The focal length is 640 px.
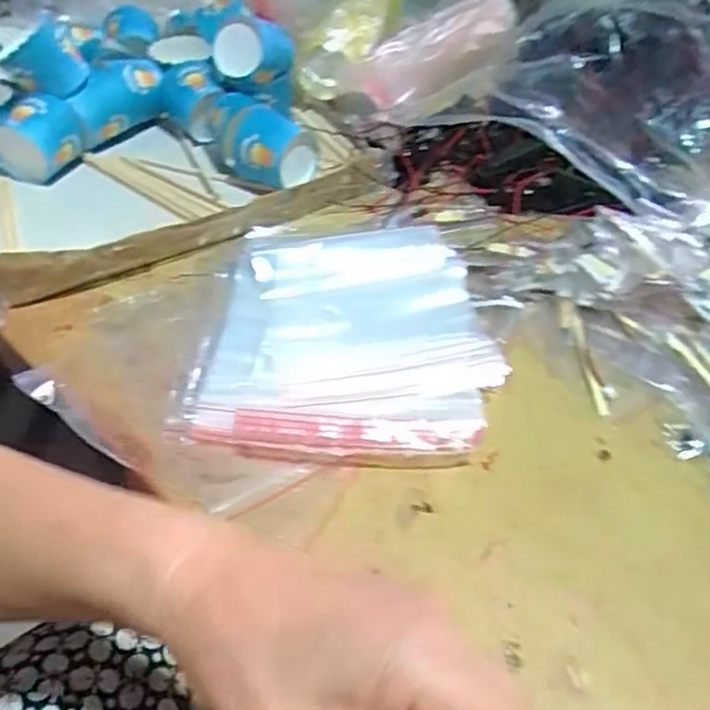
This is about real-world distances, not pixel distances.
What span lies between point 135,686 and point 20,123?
427mm

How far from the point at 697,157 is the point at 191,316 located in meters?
0.46

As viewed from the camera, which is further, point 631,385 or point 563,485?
point 631,385

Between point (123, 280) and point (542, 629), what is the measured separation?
1.118 ft

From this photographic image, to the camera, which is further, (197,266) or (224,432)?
(197,266)

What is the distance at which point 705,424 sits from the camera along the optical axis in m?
0.37

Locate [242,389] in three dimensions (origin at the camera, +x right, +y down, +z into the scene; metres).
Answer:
(-0.065, 0.020, 0.371)

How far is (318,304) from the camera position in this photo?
43.0 centimetres

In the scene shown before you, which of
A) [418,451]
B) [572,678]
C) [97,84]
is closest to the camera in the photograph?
[572,678]

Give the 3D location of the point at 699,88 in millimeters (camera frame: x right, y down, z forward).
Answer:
(328, -255, 610)

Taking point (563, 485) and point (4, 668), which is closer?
point (563, 485)

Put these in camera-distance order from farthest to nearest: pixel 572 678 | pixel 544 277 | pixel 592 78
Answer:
pixel 592 78 → pixel 544 277 → pixel 572 678

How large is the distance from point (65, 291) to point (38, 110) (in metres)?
0.17

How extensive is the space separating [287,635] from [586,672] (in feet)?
0.53

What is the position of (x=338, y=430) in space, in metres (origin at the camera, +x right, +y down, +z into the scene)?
(-0.009, 0.040, 0.344)

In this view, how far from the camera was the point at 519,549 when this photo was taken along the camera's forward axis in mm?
321

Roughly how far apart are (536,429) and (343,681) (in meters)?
0.23

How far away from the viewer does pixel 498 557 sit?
12.50 inches

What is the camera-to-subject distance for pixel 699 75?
601mm

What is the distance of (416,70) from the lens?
63.0 cm

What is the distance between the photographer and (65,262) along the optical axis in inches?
16.04

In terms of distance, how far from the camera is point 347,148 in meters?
0.56

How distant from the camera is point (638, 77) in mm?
639
